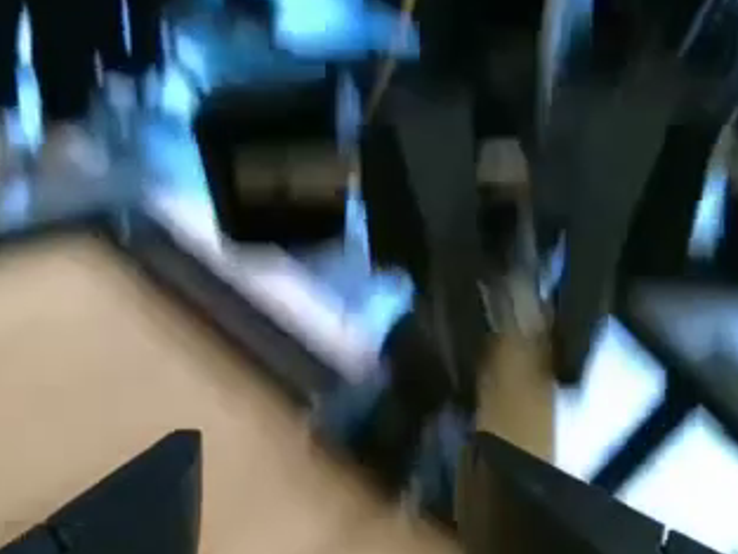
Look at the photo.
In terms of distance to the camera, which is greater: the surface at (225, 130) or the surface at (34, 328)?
surface at (34, 328)
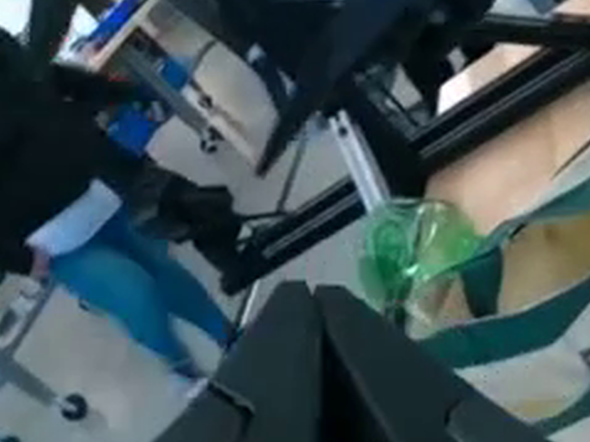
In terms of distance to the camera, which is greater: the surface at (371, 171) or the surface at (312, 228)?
surface at (312, 228)
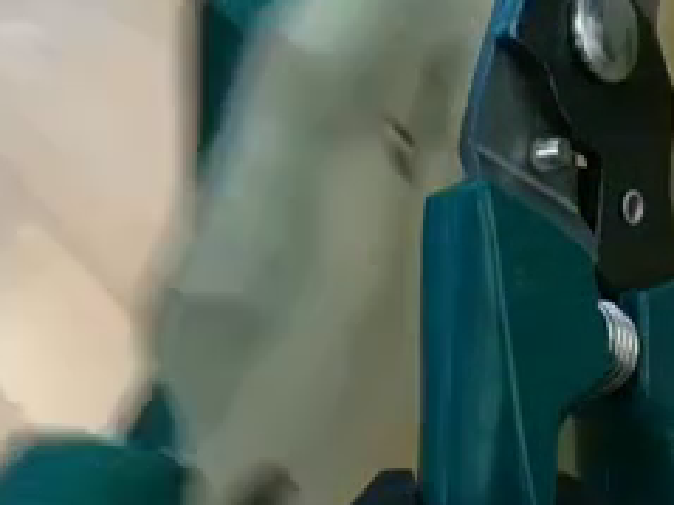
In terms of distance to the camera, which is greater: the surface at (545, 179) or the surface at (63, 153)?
surface at (63, 153)
